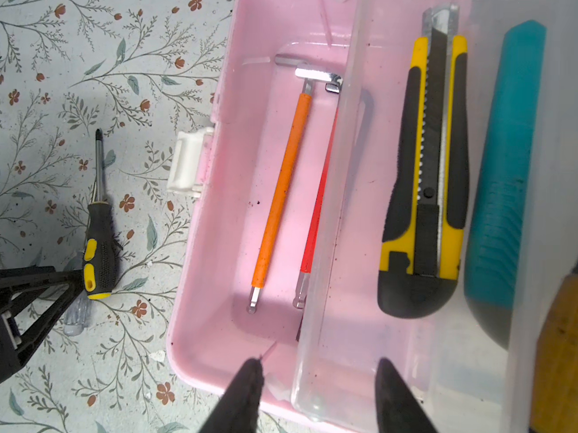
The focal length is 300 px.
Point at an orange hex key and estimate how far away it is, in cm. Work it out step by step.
Position in the image: (290, 156)
Edges: (250, 312), (310, 79)
Size in pixels = sqrt((310 - 250)^2 + (312 - 79)^2) = 241 px
Real size ≈ 19.3 cm
Depth = focal length * real size / size in pixels = 300 * 19.3 / 241 = 24.0 cm
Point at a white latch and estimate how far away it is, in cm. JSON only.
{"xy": [187, 171], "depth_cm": 23.6}
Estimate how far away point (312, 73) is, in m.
0.256
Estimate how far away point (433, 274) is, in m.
0.142
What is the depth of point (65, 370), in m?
0.287
